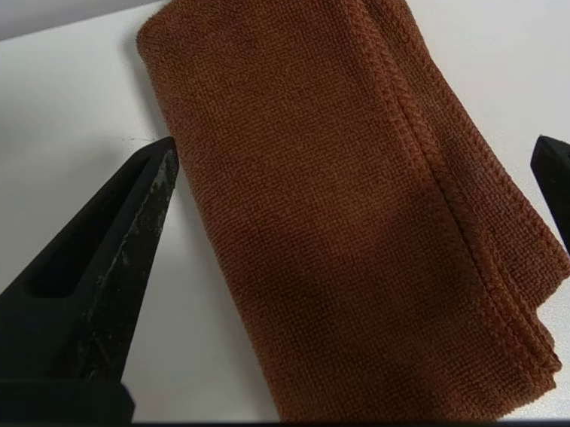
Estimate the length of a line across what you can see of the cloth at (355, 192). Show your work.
Actual span ≈ 9.3 cm
Edges: (215, 249), (484, 140)
Apparent span = sqrt((484 - 215)^2 + (249 - 140)^2) = 290 px
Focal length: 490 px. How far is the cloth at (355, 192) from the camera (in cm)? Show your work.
Depth = focal length * actual span / apparent span = 490 * 9.3 / 290 = 15.7 cm
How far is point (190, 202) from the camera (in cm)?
17.9
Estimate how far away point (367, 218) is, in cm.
14.7
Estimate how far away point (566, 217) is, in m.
0.108
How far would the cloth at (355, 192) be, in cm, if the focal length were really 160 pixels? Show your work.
Depth = focal length * actual span / apparent span = 160 * 9.3 / 290 = 5.1 cm
